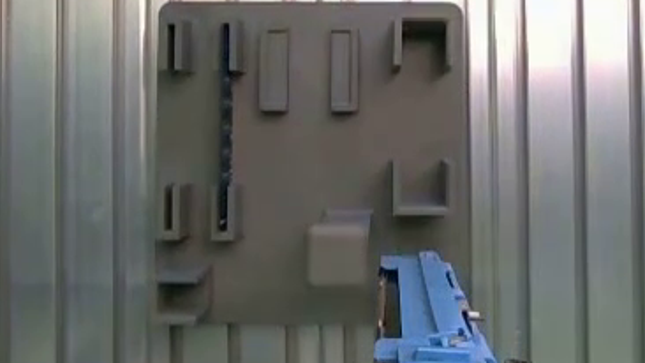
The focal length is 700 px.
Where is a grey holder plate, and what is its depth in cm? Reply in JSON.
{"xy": [311, 120], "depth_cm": 46.8}
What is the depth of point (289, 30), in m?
0.468
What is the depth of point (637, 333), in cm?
47.5
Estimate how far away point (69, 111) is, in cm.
47.9
